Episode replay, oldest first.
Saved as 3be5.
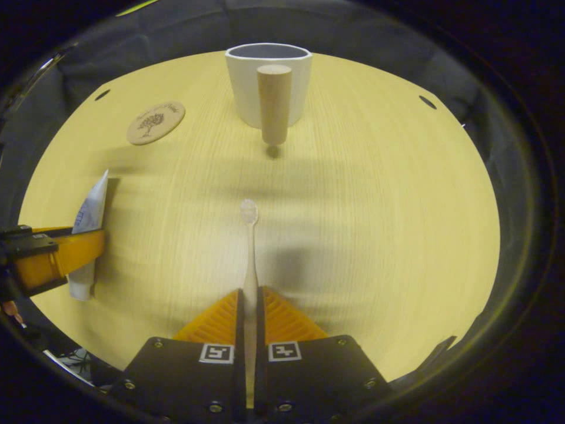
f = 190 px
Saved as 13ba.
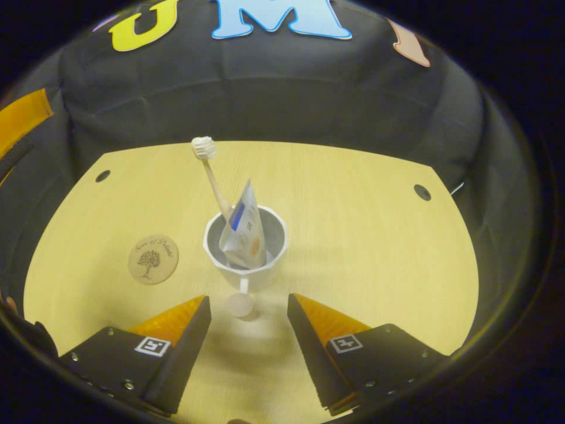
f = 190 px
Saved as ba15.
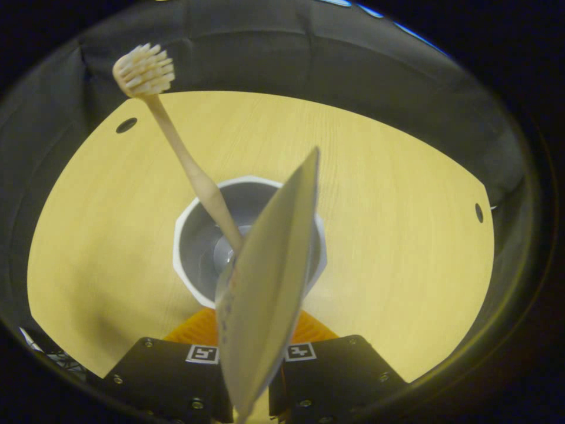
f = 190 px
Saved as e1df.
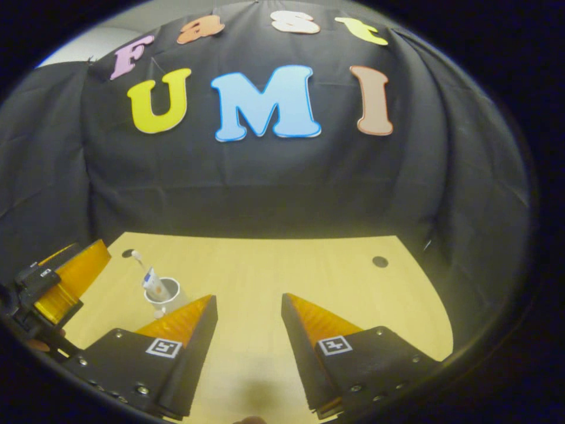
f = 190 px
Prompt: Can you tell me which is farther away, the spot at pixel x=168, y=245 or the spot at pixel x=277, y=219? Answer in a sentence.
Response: Of the spot at pixel x=168, y=245 and the spot at pixel x=277, y=219, the one sitting further away is the spot at pixel x=277, y=219.

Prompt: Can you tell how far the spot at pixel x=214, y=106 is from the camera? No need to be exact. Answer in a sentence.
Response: Seen from the camera, the spot at pixel x=214, y=106 lies at a depth of 52 centimeters.

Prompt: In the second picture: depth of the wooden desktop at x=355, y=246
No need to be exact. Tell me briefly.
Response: The depth of the wooden desktop at x=355, y=246 is 27 centimeters.

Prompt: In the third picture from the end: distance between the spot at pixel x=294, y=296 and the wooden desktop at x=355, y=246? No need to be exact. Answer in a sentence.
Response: The straight-line distance between the spot at pixel x=294, y=296 and the wooden desktop at x=355, y=246 is 16 centimeters.

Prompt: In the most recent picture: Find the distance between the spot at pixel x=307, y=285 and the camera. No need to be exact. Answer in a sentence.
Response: Along the camera's viewing axis, the spot at pixel x=307, y=285 is 44 centimeters out.

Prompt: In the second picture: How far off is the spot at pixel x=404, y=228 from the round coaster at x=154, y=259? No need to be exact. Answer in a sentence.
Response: From the round coaster at x=154, y=259 to the spot at pixel x=404, y=228 it is 43 centimeters.

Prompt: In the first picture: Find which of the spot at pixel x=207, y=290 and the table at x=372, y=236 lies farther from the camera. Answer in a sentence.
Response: Given the spot at pixel x=207, y=290 and the table at x=372, y=236, the farther one from the lens is the table at x=372, y=236.

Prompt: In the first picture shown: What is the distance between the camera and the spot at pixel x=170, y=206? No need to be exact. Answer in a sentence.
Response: The distance between the lens and the spot at pixel x=170, y=206 is 15 centimeters.

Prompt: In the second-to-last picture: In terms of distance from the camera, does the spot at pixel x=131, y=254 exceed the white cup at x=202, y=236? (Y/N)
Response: Y

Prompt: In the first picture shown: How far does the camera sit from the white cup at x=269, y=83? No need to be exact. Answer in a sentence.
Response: The scene depth at the white cup at x=269, y=83 is 9 centimeters.

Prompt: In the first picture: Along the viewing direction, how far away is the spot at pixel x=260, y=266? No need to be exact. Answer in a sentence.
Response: As far as I can tell, the spot at pixel x=260, y=266 is 14 centimeters from the camera.

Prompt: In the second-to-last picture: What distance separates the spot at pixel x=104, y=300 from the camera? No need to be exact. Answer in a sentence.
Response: The spot at pixel x=104, y=300 is at a depth of 13 centimeters.

